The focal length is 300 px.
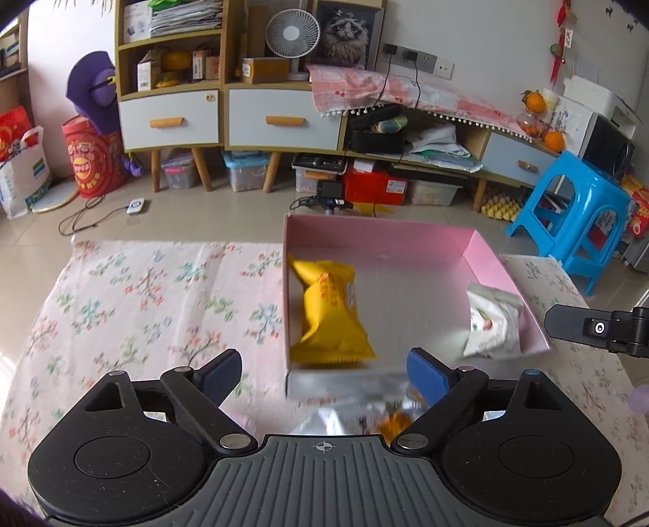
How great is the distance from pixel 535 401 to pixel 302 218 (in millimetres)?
290

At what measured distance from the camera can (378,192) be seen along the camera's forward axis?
41.83 inches

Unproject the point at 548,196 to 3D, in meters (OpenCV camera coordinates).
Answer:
(1.046, -0.390, 1.099)

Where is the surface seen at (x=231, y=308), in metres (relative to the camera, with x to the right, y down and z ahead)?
(-0.091, 0.028, 0.285)

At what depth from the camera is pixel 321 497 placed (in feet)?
0.145

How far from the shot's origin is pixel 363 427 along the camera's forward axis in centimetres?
18.9

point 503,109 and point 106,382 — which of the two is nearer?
point 106,382

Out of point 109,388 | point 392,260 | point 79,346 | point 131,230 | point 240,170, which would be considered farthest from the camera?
point 240,170

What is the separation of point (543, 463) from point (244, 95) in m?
0.991

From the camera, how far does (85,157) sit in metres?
0.837

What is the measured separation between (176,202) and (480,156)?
1.135 meters

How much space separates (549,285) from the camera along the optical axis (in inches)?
14.91

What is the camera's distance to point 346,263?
1.128ft

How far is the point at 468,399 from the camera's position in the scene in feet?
0.248

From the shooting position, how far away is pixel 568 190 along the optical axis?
1.042m

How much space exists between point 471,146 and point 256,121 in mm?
800

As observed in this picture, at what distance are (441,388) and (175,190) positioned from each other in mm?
1174

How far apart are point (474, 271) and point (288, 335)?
0.272 meters

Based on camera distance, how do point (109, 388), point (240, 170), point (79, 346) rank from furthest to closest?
point (240, 170) > point (79, 346) > point (109, 388)

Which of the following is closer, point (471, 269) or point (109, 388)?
point (109, 388)

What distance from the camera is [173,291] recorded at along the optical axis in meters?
0.290

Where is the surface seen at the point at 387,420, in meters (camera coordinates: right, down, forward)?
(0.044, 0.099, 0.195)

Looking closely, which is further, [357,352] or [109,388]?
[357,352]
